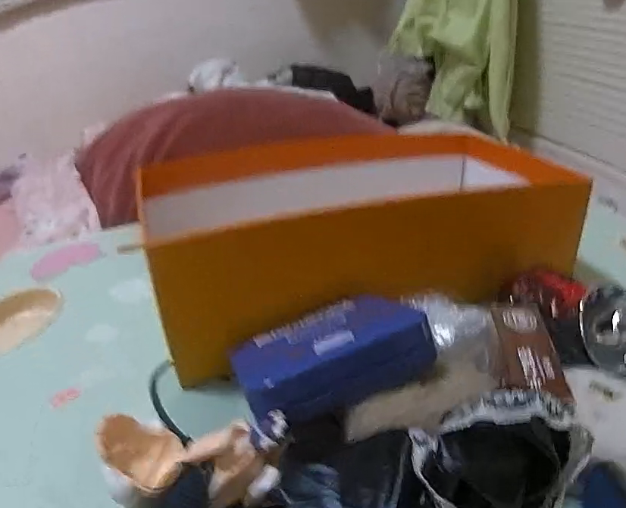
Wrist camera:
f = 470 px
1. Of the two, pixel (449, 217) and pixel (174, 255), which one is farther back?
Pixel (449, 217) is more distant.
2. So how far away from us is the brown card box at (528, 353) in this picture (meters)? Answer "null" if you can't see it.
0.138 m from the camera.
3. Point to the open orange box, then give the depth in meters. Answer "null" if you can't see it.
(364, 252), 0.193 m
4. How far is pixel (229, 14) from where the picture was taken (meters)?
1.317 m or so.
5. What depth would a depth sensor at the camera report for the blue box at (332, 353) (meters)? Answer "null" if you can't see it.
The blue box at (332, 353) sits about 0.143 m away.
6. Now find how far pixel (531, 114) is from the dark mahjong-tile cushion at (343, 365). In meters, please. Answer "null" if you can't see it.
null
